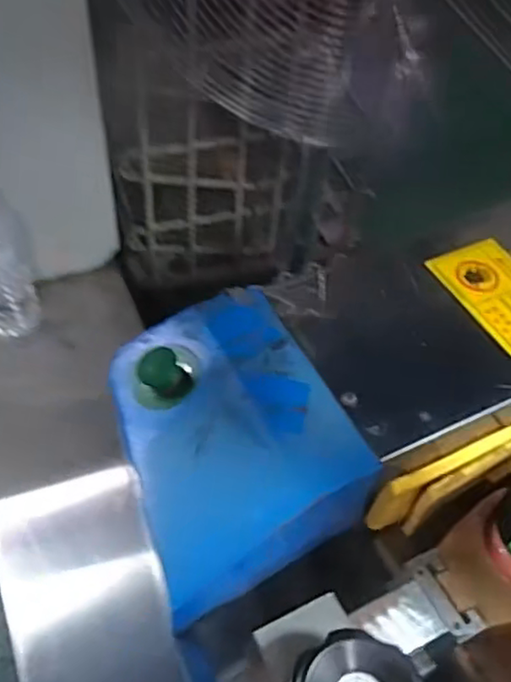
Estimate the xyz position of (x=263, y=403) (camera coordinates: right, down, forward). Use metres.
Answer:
(0.006, 0.048, 0.498)

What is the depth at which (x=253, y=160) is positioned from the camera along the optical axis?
1.394 m

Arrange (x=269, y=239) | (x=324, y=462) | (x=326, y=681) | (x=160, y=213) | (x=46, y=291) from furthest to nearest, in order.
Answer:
(x=269, y=239)
(x=160, y=213)
(x=46, y=291)
(x=324, y=462)
(x=326, y=681)

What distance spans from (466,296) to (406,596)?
260 millimetres

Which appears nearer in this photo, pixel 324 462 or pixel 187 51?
pixel 324 462

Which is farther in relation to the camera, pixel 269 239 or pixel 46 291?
pixel 269 239

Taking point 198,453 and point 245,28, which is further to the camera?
point 245,28

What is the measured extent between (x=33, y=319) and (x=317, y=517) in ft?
1.586

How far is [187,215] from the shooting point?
1428 mm

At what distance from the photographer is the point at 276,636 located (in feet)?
1.344

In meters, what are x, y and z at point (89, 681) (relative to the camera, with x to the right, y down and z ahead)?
(-0.156, 0.320, 0.608)

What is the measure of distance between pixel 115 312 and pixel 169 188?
0.584 metres

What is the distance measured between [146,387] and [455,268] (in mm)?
299

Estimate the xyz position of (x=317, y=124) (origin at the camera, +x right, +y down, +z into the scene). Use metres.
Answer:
(0.115, -0.406, 1.240)

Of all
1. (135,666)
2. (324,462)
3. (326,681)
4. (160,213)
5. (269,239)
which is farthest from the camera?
(269,239)

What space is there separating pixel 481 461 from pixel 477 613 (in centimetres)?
11.2

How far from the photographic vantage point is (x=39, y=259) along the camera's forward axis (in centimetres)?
81.3

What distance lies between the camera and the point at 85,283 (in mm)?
862

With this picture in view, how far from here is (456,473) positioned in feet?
1.609

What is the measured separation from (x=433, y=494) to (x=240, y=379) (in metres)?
0.168

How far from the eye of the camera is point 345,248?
1729 millimetres

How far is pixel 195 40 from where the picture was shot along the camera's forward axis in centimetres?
111.8

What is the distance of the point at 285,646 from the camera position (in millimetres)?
406
